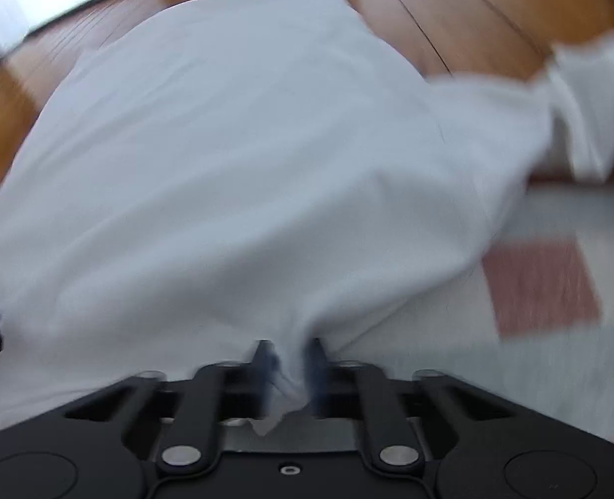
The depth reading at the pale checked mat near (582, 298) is 161 mm.
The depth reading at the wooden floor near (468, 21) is 346 mm.
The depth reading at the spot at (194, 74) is 338 mm.
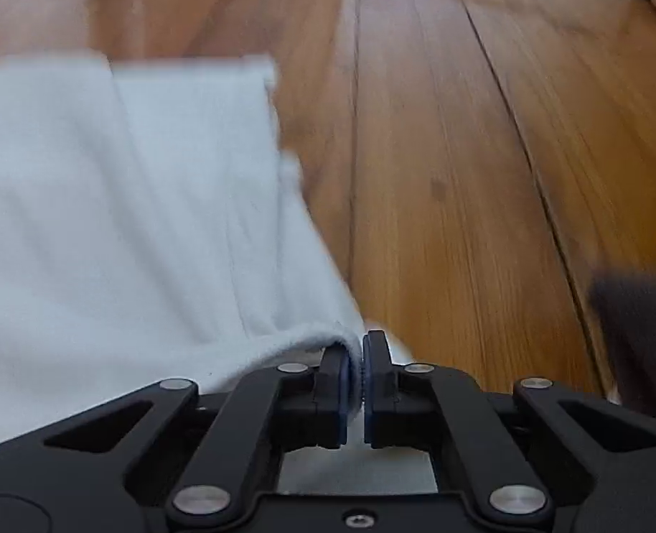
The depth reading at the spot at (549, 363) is 258 mm.
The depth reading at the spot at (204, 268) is 233 mm.
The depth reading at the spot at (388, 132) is 370 mm.
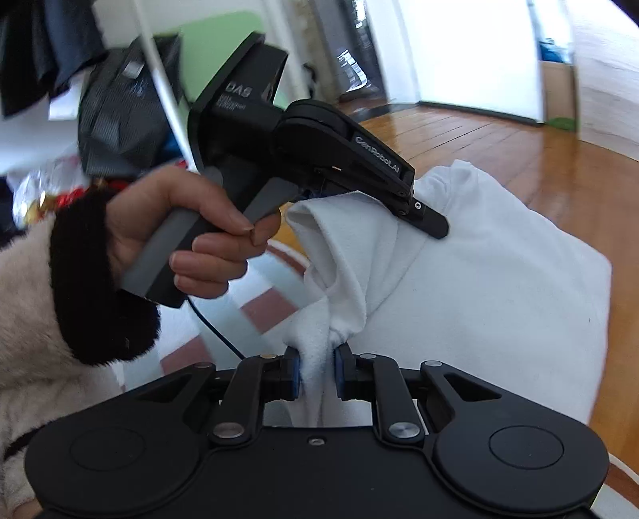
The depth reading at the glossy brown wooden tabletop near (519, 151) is 596 mm.
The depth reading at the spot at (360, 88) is 1912 mm.
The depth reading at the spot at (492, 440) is 48 mm.
